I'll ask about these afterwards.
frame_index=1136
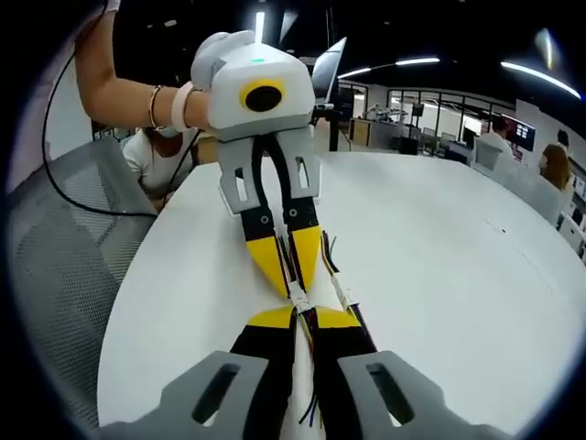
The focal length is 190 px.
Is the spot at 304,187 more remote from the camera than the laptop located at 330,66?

Nope.

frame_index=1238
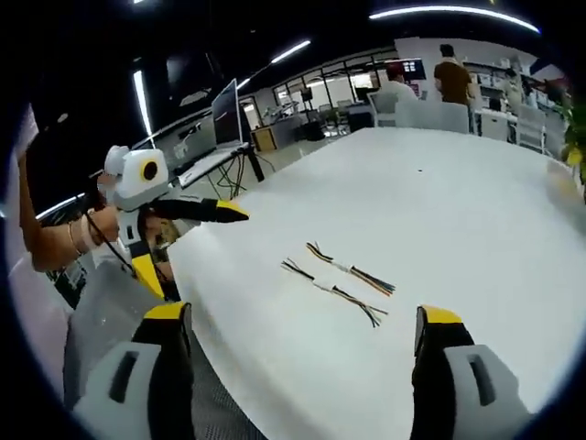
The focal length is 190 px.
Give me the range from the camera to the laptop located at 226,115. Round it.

Approximately 25 inches.

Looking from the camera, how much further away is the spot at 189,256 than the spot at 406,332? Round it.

Approximately 10 inches.

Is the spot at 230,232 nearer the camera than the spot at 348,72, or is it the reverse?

The spot at 230,232.

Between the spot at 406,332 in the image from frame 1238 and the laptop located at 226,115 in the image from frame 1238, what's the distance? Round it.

Approximately 32 inches.

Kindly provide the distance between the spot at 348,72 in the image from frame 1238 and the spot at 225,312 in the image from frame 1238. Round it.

Approximately 246 inches.

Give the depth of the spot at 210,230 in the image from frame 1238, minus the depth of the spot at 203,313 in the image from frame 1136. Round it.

14 inches.

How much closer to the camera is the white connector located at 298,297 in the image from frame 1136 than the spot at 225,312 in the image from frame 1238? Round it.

5 inches.

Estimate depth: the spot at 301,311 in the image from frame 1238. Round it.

Approximately 9 inches.

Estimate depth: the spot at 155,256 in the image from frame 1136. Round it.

Approximately 7 inches.

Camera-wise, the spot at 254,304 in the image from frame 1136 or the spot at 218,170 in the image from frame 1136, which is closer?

The spot at 254,304 in the image from frame 1136.

